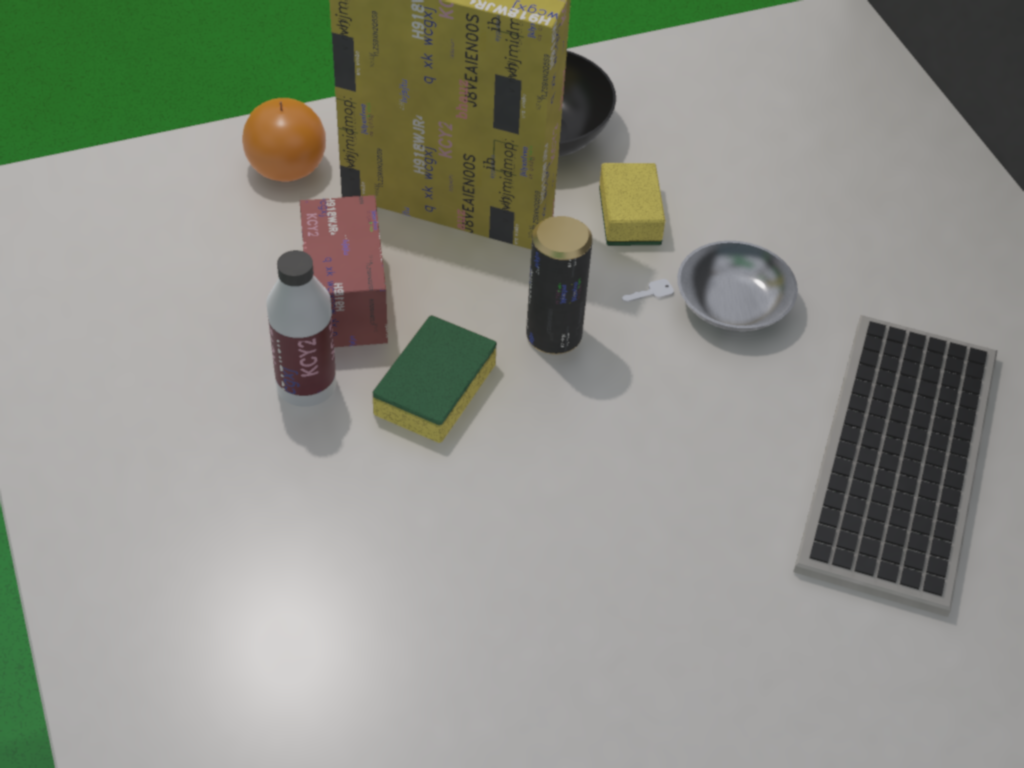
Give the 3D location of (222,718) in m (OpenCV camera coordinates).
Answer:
(-0.223, 0.258, 1.236)

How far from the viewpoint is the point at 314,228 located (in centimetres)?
147.8

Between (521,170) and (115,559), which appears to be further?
(521,170)

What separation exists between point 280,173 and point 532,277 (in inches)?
12.41

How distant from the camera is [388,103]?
4.906ft

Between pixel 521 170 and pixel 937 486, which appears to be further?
pixel 521 170

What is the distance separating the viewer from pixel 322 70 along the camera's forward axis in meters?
3.210

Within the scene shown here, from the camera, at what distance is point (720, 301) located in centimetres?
153.5

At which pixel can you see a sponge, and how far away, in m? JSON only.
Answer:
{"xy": [631, 204], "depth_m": 1.572}

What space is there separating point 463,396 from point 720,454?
0.766ft

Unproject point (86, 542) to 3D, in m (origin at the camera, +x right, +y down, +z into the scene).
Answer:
(-0.354, 0.132, 1.336)

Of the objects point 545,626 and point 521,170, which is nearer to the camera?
point 545,626

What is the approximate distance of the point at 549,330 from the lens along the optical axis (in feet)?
4.787

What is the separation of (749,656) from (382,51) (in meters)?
0.626

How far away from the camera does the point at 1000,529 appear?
137.9cm

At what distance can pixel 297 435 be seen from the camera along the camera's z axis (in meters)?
1.416

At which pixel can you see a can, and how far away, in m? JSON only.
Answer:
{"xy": [558, 284], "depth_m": 1.412}

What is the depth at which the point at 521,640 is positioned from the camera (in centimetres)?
129.1

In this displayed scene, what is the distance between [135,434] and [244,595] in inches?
7.83
